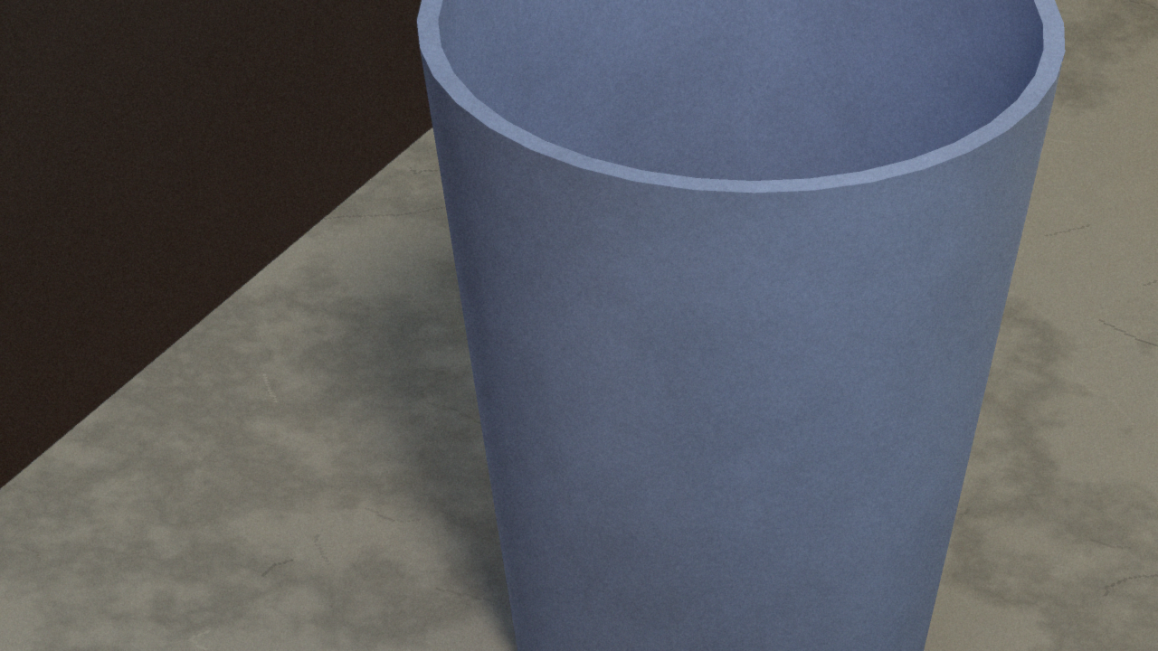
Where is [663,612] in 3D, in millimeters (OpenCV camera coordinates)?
(12, 42, 564)

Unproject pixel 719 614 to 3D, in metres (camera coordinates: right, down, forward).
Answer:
(0.020, 0.042, 0.562)

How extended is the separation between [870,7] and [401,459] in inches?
4.70

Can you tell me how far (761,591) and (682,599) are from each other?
0.01 meters

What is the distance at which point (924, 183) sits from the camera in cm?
51.7

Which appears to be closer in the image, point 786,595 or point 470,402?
point 786,595

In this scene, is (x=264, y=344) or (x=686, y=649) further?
(x=264, y=344)

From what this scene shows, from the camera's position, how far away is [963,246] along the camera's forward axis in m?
0.53

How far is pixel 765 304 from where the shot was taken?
1.716 feet

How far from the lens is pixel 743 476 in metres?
0.54

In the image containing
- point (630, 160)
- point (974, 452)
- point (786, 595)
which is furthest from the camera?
point (974, 452)

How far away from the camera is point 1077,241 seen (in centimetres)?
70.6

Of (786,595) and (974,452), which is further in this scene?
(974,452)

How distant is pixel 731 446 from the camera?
54.0 cm

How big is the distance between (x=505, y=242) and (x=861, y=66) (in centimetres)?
8.2

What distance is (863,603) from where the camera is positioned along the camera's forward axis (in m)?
0.57

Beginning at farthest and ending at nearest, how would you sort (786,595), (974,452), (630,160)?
(974,452) > (630,160) > (786,595)

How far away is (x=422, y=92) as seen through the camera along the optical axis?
1231 millimetres

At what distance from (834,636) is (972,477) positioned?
0.270ft

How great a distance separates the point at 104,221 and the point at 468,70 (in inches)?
21.01

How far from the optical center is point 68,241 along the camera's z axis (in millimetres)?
1074

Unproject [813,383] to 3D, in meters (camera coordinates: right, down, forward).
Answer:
(0.032, 0.008, 0.534)

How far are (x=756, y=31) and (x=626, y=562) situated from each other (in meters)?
0.09
